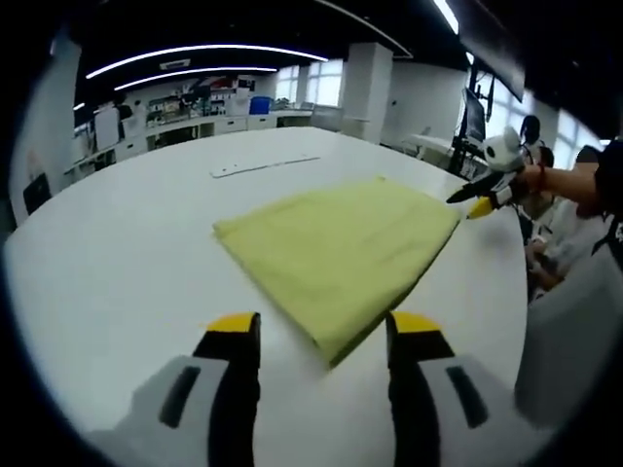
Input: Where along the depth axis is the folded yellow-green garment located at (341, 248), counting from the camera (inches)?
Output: 9.4 in.
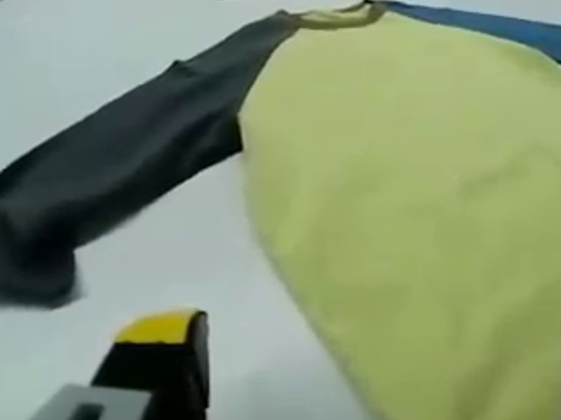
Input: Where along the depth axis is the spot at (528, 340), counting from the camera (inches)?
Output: 5.6 in.
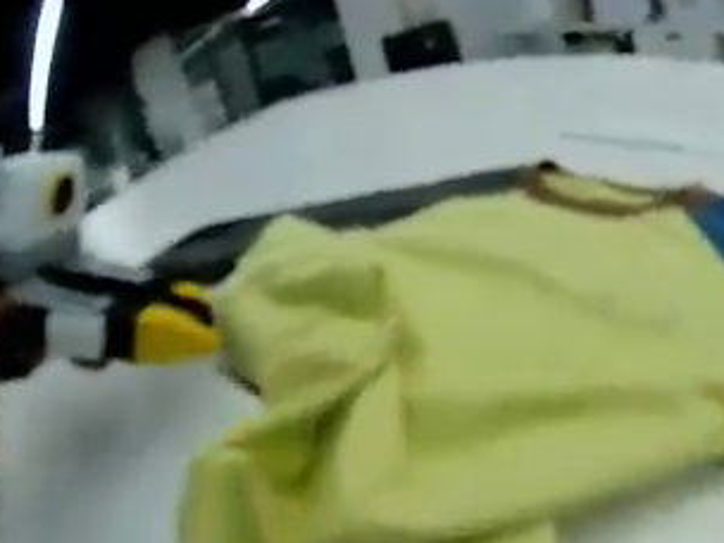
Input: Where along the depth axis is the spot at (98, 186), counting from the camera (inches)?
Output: 186.6 in.
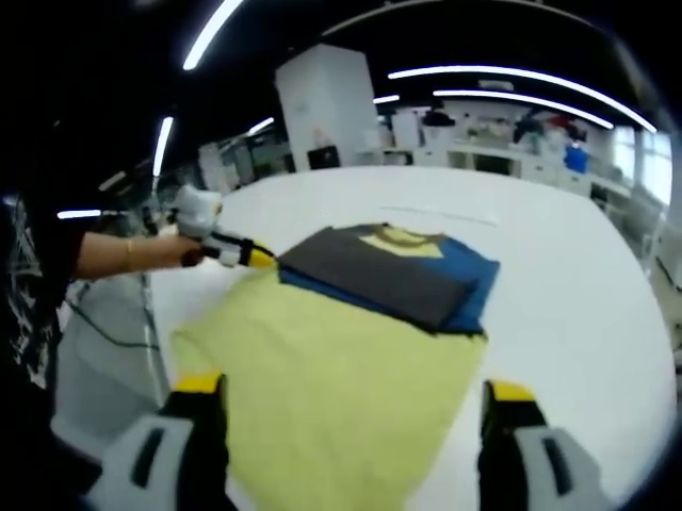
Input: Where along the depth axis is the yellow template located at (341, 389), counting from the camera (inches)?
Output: 7.1 in.
